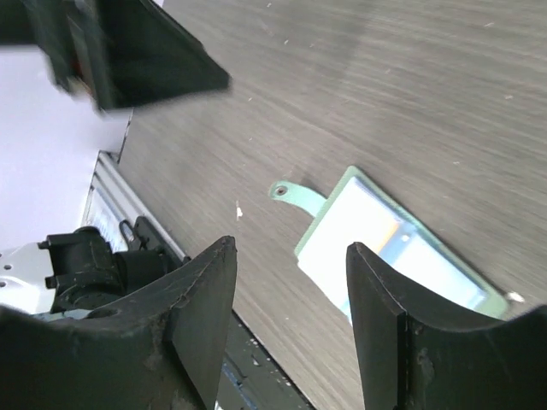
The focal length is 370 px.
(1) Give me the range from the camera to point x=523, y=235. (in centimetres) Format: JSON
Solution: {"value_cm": 22.5}
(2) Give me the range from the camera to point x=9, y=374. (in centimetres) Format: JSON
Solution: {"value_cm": 3.8}
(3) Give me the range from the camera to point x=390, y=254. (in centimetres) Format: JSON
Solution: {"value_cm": 27.9}
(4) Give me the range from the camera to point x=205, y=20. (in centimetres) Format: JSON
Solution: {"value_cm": 48.4}
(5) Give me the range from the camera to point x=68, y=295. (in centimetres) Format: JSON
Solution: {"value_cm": 39.9}
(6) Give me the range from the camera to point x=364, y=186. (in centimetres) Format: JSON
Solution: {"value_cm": 30.3}
